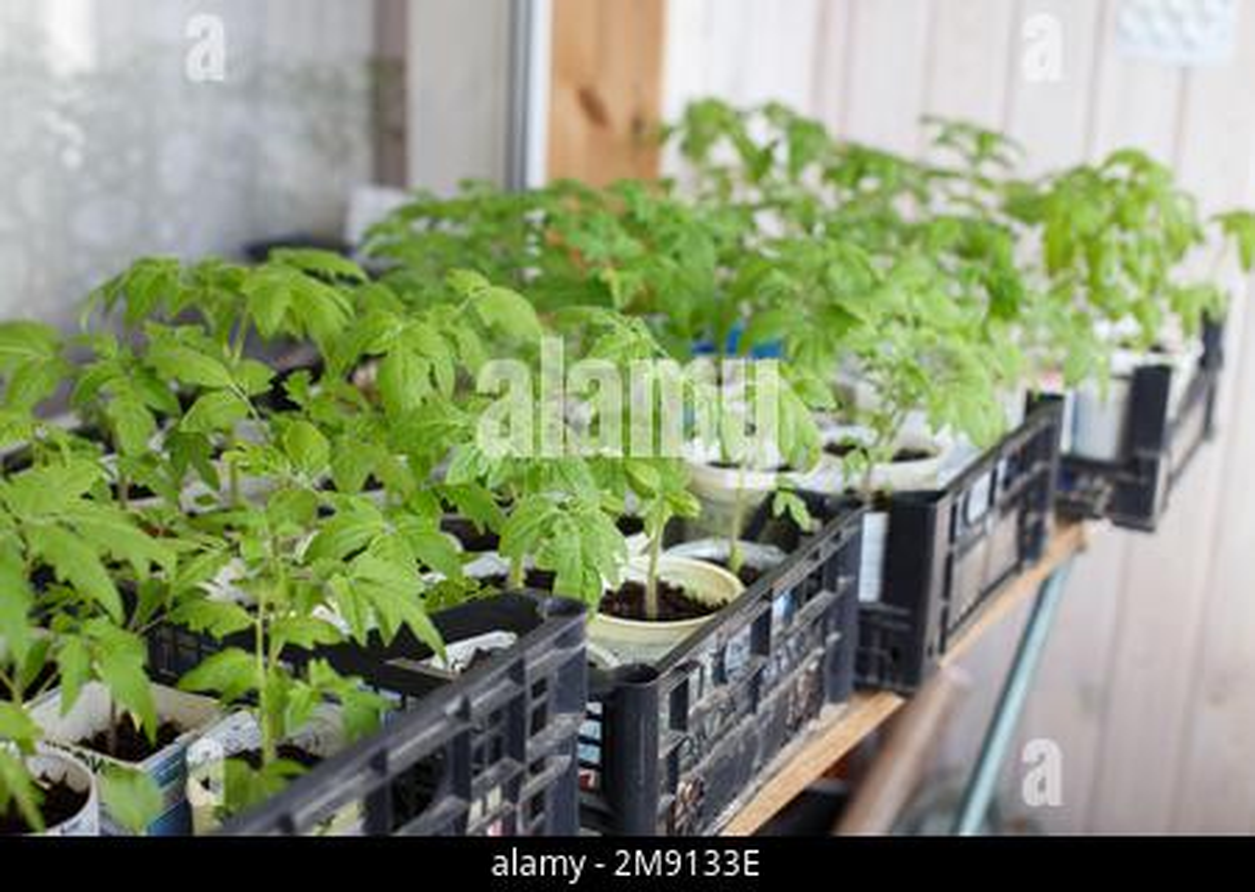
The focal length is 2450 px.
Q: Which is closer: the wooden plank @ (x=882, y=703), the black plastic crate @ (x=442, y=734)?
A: the black plastic crate
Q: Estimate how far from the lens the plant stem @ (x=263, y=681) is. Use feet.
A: 4.6 feet
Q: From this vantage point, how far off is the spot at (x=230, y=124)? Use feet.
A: 7.7 feet
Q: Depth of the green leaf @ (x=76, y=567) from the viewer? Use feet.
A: 4.3 feet
